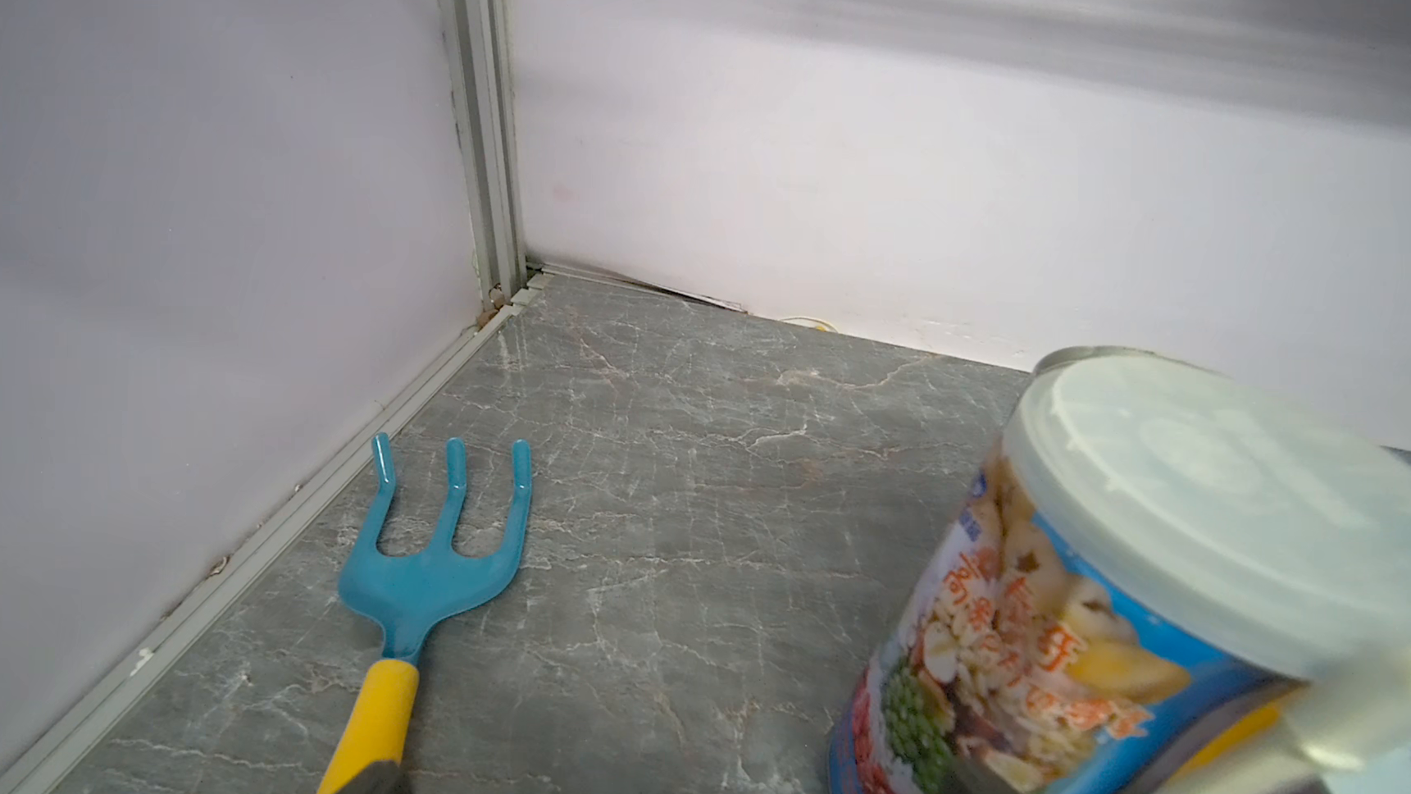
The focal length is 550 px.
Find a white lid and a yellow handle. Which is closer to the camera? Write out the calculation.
White lid: pixel (1257, 522), depth ≈ 8.3 cm
Yellow handle: pixel (382, 710), depth ≈ 18.1 cm
Comparison: 8.3 < 18.1
Answer: white lid
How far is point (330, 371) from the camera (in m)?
0.34
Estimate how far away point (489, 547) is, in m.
0.25
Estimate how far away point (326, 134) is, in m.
0.30
